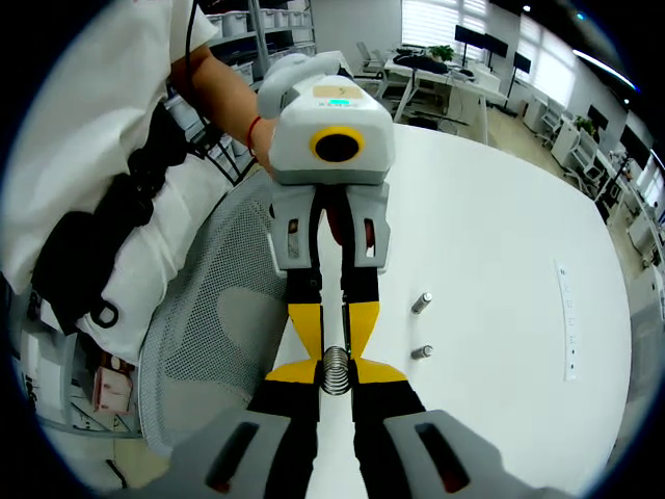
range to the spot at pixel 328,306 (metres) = 0.34
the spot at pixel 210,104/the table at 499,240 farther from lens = table at 499,240
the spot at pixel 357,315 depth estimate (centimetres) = 14
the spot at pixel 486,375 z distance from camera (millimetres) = 252
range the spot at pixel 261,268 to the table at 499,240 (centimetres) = 48
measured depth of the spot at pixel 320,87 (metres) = 0.09
